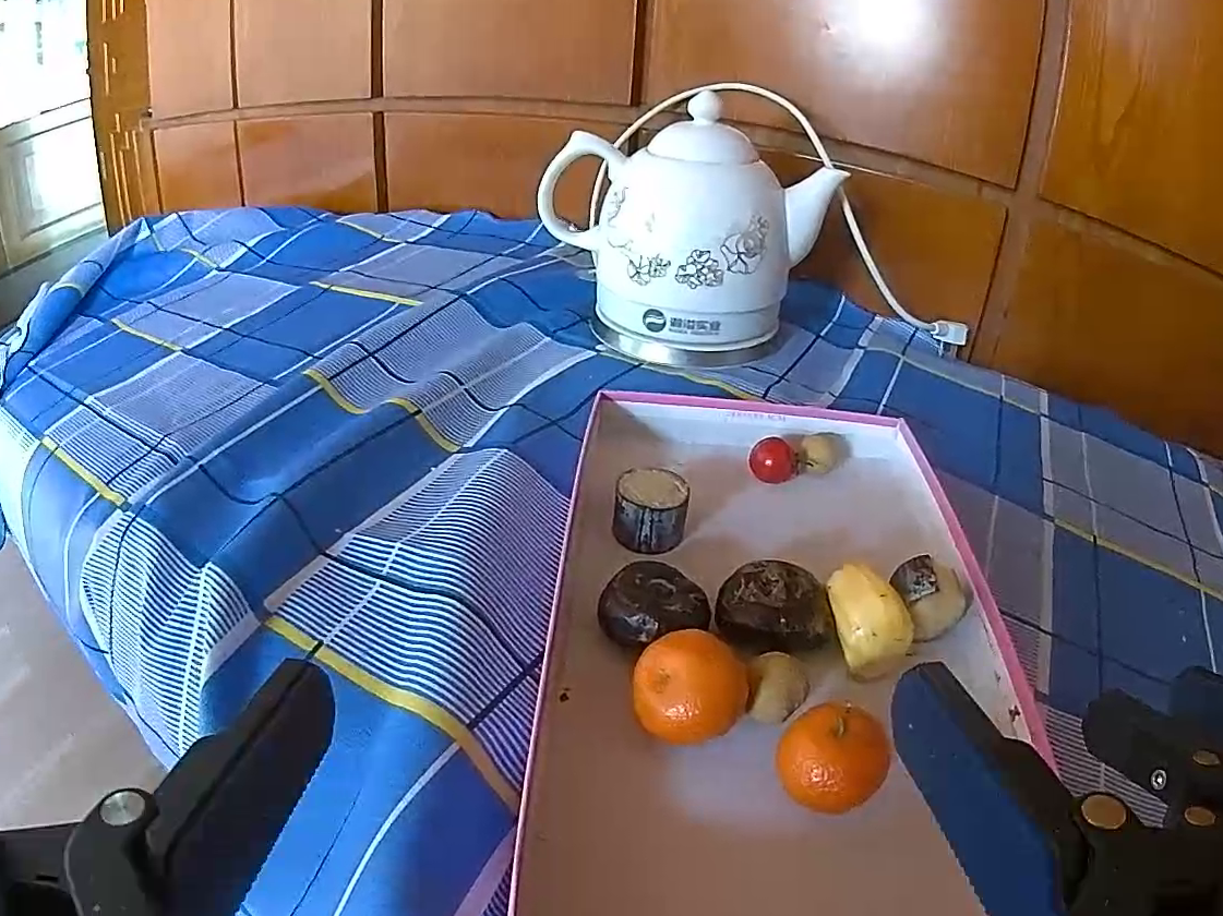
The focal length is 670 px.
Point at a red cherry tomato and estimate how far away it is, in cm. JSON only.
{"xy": [772, 460], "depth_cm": 35.3}
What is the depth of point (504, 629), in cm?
25.9
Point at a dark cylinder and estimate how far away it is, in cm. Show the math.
Location: (652, 509)
Edges: (614, 508), (687, 514)
Apparent size = √((687 - 614)² + (514 - 508)²) = 73 px
Real size ≈ 3.4 cm
Distance from the camera = focal length × real size / apparent size = 670 × 3.4 / 73 = 31.2 cm
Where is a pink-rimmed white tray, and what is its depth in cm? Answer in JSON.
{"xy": [705, 864], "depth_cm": 19.1}
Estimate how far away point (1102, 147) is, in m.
0.404
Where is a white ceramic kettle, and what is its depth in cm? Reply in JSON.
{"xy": [688, 242], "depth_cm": 43.5}
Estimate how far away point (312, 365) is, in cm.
42.8
